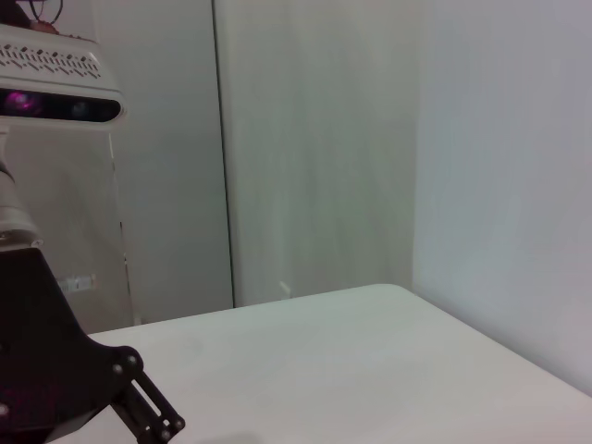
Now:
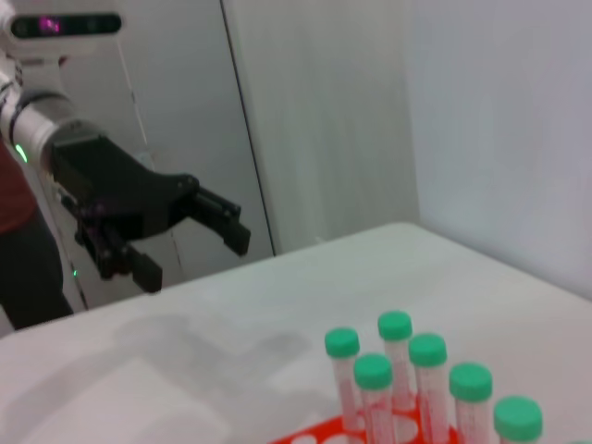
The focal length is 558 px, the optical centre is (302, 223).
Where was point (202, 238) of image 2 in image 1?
[157, 268]
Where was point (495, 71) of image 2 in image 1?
[537, 121]
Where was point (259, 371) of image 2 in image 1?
out of view
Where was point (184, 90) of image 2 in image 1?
[161, 107]
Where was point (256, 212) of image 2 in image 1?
[220, 247]
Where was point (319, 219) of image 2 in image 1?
[288, 264]
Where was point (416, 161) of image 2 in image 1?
[418, 216]
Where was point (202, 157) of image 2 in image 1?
[170, 181]
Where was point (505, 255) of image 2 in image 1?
[520, 344]
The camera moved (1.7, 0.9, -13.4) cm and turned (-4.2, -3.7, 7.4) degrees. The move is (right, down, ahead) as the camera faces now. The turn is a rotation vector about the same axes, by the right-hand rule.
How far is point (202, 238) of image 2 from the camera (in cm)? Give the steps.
In image 1: (157, 268)
Lens distortion: small
Corrected for the turn = (157, 268) rotated by (4.2, 3.7, -7.4) degrees = (200, 242)
Parallax in y = 242 - 238 = 4 px, too small to triangulate
Depth by eye ~ 206.9 cm
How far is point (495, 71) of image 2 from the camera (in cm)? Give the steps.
In image 1: (537, 121)
Lens distortion: small
Corrected for the turn = (537, 121) rotated by (4.2, 3.7, -7.4) degrees = (567, 41)
Parallax in x = 567 - 495 = 72 px
Pixels from centre = 567 - 302 = 265 px
Depth = (focal length * move right - pixels from centre * move ahead) / parallax = (558 * 1.7 - 265 * (-13.4)) / 72 = (948.6 - (-3551)) / 72 = 4499.6 / 72 = 62.5 cm
